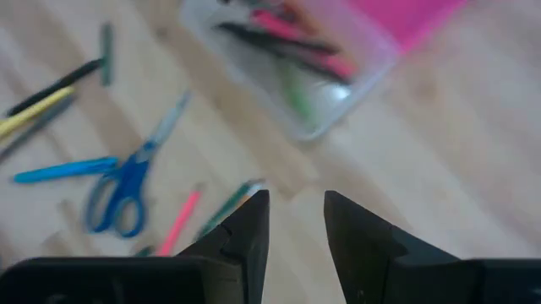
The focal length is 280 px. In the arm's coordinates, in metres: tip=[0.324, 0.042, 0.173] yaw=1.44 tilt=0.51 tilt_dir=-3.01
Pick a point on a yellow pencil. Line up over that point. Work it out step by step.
Yellow pencil: pixel (15, 121)
Where the gripper would land: (306, 194)
Gap right in the picture ≈ -0.364 m
Gap up in the picture ≈ 0.090 m
Picture right, in the arm's axes = (cos(yaw), sin(yaw)) = (cos(1.44), sin(1.44)) = (0.130, 0.991)
Picture up, in the arm's axes = (-sin(yaw), cos(yaw)) = (-0.991, 0.130)
Move = gap right × picture right + gap up × picture up = -0.364 × (0.130, 0.991) + 0.090 × (-0.991, 0.130) = (-0.137, -0.349) m
New position = tip + move = (0.324, 0.042) + (-0.137, -0.349) = (0.187, -0.307) m
Distance to move = √((-0.137)² + (-0.349)²) = 0.375 m
Lined up to begin with (within 0.02 m)? 0.375 ≥ 0.02, so no
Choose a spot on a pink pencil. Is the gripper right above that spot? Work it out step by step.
Pink pencil: pixel (184, 215)
Where the gripper would land: (306, 194)
Gap right in the picture ≈ -0.136 m
Gap up in the picture ≈ -0.024 m
Picture right, in the arm's axes = (cos(yaw), sin(yaw)) = (cos(1.44), sin(1.44)) = (0.130, 0.991)
Picture up, in the arm's axes = (-sin(yaw), cos(yaw)) = (-0.991, 0.130)
Move = gap right × picture right + gap up × picture up = -0.136 × (0.130, 0.991) + (-0.024) × (-0.991, 0.130) = (0.006, -0.138) m
New position = tip + move = (0.324, 0.042) + (0.006, -0.138) = (0.330, -0.096) m
Distance to move = √(0.006² + (-0.138)²) = 0.138 m
Lined up (within 0.02 m)? 0.138 ≥ 0.02, so no
